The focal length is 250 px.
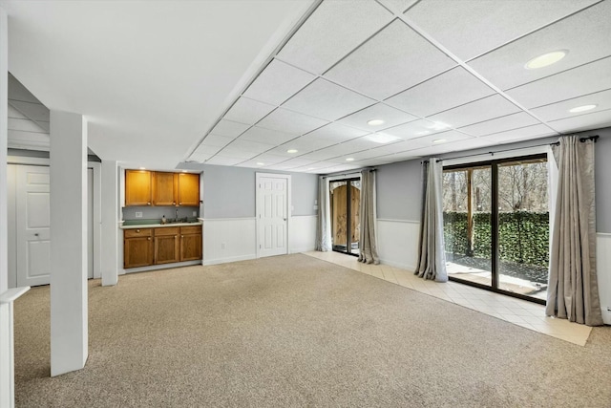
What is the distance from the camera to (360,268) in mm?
5297

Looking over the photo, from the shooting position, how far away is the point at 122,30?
110cm

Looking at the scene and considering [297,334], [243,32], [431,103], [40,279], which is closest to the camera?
[243,32]

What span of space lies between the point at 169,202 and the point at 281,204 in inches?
106

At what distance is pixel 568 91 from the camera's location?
1.96 metres

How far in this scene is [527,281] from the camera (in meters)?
3.74

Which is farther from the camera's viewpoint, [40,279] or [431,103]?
[40,279]

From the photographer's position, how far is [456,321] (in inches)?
115

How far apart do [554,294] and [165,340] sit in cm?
462

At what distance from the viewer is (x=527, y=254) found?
368 cm

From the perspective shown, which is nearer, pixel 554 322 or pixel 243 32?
pixel 243 32

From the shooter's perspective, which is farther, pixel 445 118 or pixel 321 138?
pixel 321 138

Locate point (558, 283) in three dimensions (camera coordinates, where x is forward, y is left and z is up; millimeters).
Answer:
(3098, -3190, -1001)

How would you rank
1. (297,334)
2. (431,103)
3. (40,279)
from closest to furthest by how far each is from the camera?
1. (431,103)
2. (297,334)
3. (40,279)

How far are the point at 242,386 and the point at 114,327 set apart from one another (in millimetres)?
1906

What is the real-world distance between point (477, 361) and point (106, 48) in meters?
3.46

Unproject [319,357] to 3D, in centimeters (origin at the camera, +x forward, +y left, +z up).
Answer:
(224, -13, -140)

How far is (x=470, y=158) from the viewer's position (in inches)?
163

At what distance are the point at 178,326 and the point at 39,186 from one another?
373 centimetres

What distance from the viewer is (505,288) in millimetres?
3859

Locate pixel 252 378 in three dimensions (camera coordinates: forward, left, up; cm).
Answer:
(197, 43, -141)

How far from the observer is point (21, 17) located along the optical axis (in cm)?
100

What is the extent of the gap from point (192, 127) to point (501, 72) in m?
2.65
